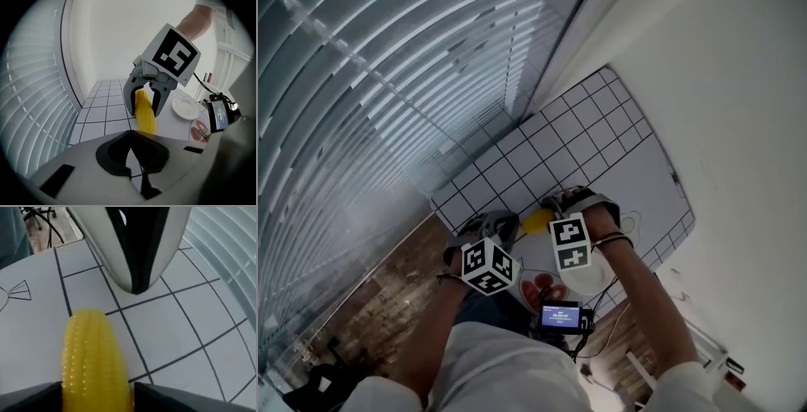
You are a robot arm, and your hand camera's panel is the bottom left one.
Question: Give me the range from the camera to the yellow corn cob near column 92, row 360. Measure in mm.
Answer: 76 millimeters

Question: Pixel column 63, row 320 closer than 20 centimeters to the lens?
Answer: Yes

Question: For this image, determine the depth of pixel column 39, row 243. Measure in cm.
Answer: 122.5 centimeters

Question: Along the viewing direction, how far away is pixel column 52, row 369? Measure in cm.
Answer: 9.4 centimeters

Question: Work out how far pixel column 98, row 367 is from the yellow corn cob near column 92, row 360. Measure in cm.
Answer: 0.6 centimeters

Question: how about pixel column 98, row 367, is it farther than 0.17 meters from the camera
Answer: No

